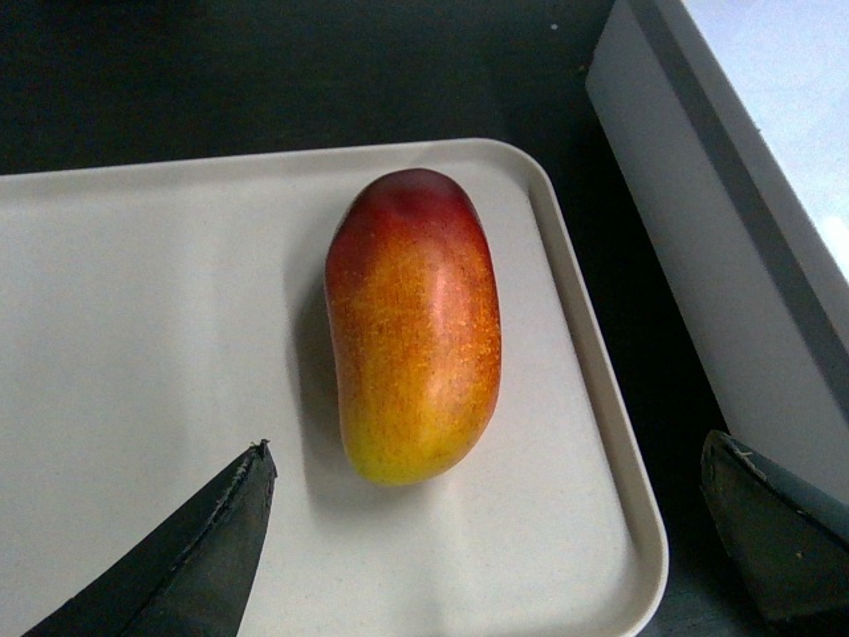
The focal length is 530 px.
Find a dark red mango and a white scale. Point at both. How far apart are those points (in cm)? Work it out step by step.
Dark red mango: pixel (413, 327), depth ≈ 16.1 cm
White scale: pixel (744, 199), depth ≈ 15.6 cm
Offset in the image plane ≈ 10.5 cm
Depth offset = 16.1 - 15.6 = 0.5 cm
Total distance = √(offset in the image plane² + depth offset²) = √(10.5² + 0.5²) = 10.5 cm
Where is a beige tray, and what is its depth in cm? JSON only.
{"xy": [134, 332], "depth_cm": 21.3}
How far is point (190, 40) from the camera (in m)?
0.298
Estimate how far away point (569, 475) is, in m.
0.194
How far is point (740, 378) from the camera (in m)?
0.168
